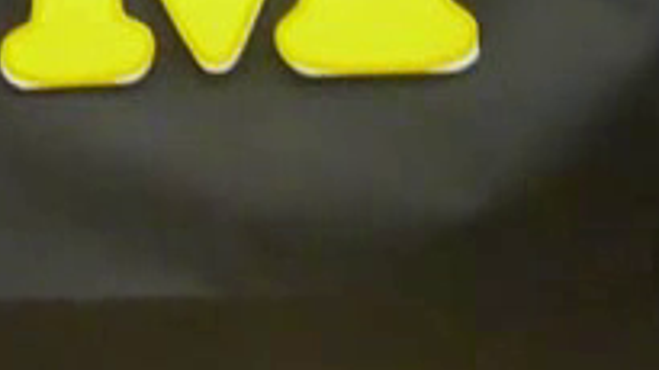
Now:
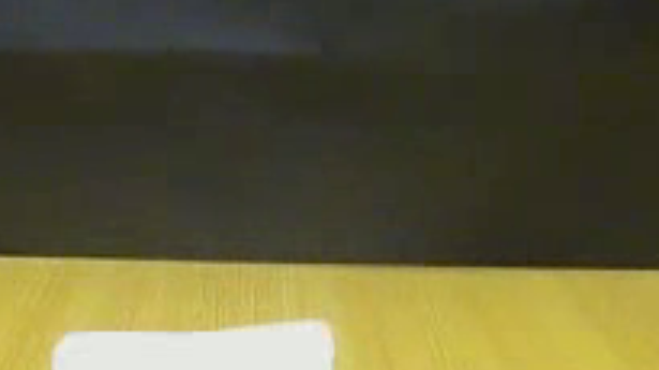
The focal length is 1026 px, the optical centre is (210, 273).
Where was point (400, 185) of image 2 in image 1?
out of view
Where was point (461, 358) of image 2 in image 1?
out of view
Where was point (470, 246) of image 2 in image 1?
out of view
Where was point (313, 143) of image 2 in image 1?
out of view
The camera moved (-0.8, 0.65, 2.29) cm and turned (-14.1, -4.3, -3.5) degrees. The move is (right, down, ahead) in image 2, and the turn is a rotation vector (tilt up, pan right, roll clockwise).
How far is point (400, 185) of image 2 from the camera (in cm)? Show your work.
In image 1: out of view, so can't triangulate
Depth by eye ≈ 70.1 cm
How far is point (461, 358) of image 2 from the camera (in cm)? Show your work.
In image 1: out of view, so can't triangulate
Depth by eye ≈ 57.9 cm
